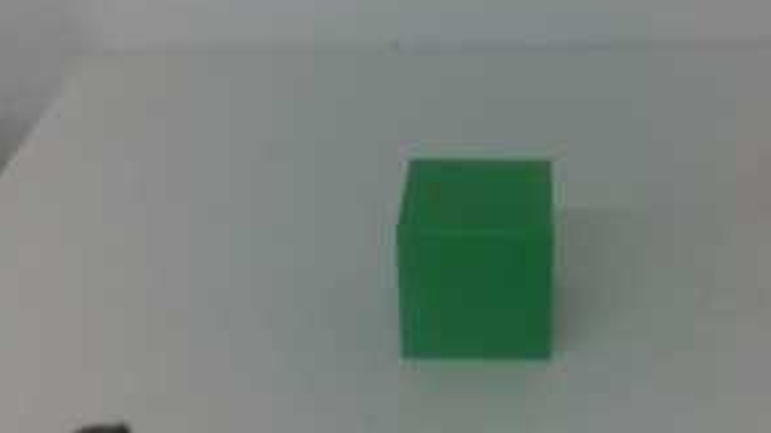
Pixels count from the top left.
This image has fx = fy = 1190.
Input: will need to grip the green cube, how wide is it
No need to be exact.
Output: It measures about 5 cm.
Input: What's the distance to the green cube from the camera position? No need to be exact.
Output: That's 39 cm.
